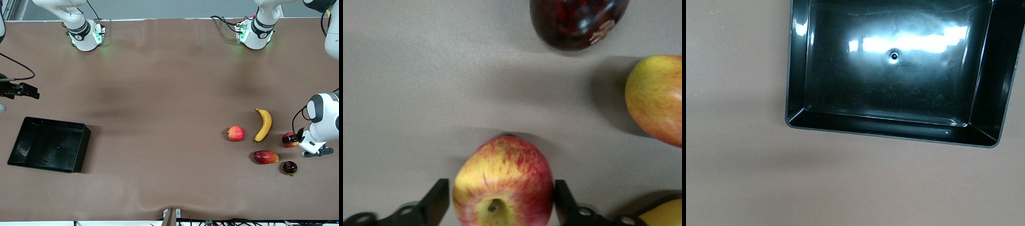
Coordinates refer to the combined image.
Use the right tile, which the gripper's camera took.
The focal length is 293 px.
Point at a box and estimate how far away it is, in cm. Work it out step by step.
Pixel: (797, 59)
Edges: (790, 36), (1017, 59)
Size in pixels = sqrt((1017 - 790)**2 + (59 - 36)**2) = 228 px
Physical size ~ 32.8 cm
Depth = focal length * physical size / size in pixels = 293 * 32.8 / 228 = 42.2 cm
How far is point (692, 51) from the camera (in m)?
0.504
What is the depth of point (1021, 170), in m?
0.545
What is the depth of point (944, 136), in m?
0.461
